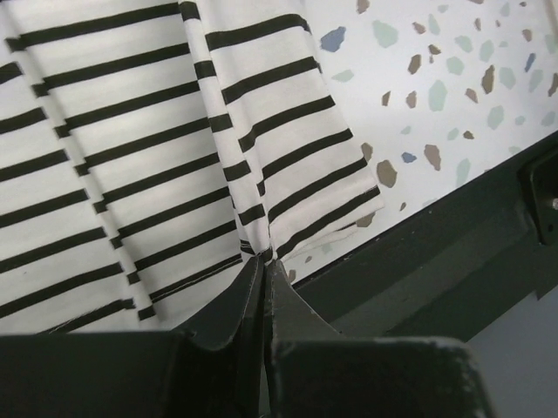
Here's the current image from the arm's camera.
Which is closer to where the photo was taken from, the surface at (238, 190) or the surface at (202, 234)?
The surface at (238, 190)

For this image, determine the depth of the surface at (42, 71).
Approximately 0.149m

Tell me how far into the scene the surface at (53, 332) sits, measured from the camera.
Approximately 0.162m

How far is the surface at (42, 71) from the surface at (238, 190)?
Approximately 0.101m

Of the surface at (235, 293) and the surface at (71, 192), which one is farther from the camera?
The surface at (71, 192)

